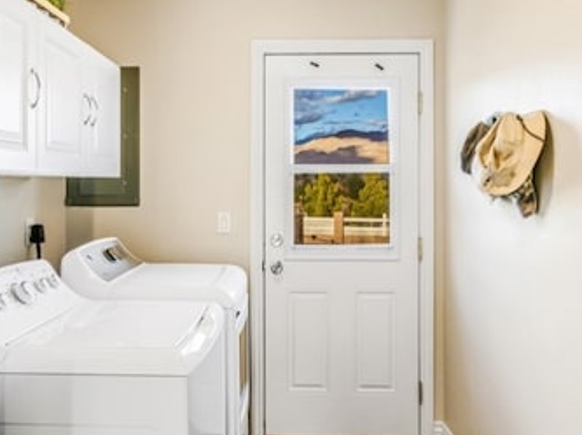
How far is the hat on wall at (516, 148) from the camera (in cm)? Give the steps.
Endpoints: (534, 110), (494, 197)
True size ≈ 32.7 cm
Size in the image = √((534 - 494)² + (197 - 110)²) = 96 px
Focal length ≈ 590 px
Depth = focal length × true size / size in the image = 590 × 32.7 / 96 = 201.0 cm
